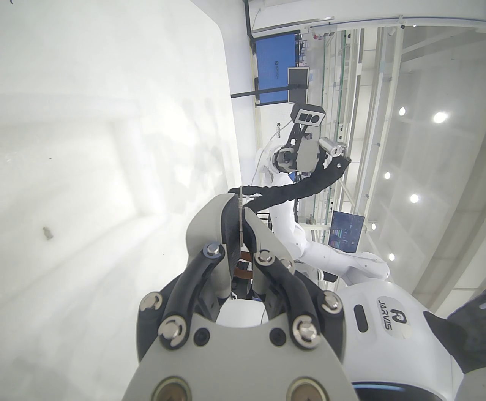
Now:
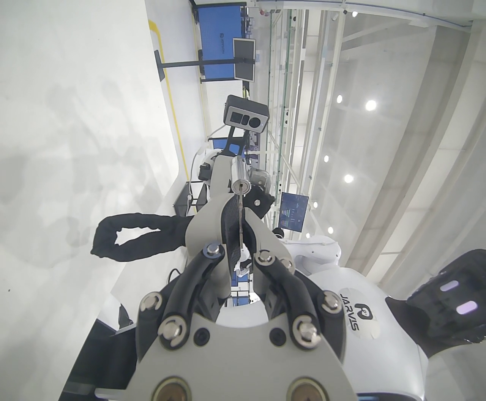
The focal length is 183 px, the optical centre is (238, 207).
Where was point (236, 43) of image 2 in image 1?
[290, 72]
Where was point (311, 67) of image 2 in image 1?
[368, 81]
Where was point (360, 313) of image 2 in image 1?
[395, 317]
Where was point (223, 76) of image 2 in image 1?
[277, 99]
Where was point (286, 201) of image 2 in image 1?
[338, 220]
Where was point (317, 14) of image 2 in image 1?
[374, 31]
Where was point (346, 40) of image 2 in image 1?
[406, 51]
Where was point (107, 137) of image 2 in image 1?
[203, 166]
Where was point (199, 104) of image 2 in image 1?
[253, 125]
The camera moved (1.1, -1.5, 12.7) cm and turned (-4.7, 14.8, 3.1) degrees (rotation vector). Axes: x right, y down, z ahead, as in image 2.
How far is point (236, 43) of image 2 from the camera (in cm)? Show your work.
Same point in image 1: (290, 72)
Lens distortion: too large to triangulate
Estimated depth ~ 191.3 cm
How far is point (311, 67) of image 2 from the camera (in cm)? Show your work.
Same point in image 1: (368, 81)
Lens distortion: too large to triangulate
Estimated depth ~ 423.3 cm
